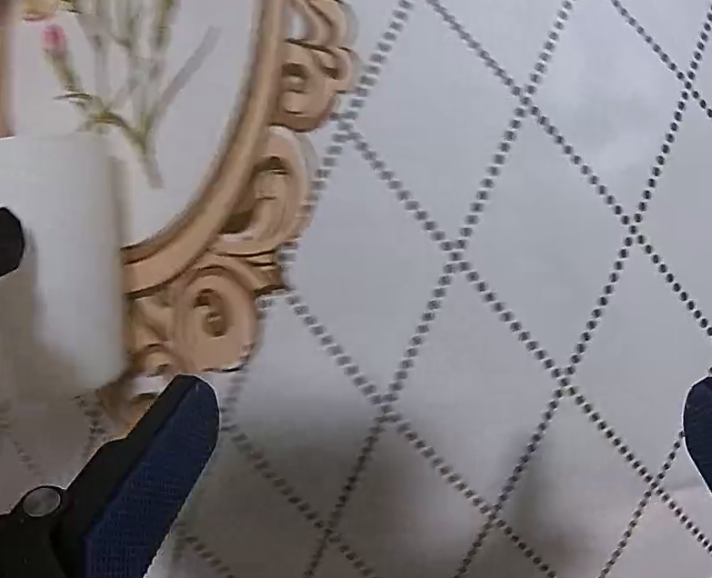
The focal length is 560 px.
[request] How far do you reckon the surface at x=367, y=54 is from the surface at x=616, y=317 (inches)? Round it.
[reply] 6 in
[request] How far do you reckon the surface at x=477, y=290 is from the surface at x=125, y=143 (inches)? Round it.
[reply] 6 in
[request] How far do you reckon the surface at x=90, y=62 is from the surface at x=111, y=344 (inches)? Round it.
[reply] 5 in
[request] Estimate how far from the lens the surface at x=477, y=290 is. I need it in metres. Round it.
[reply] 0.21 m
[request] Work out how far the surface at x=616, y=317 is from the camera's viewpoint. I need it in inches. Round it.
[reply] 8 in
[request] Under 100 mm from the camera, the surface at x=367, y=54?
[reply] Nope
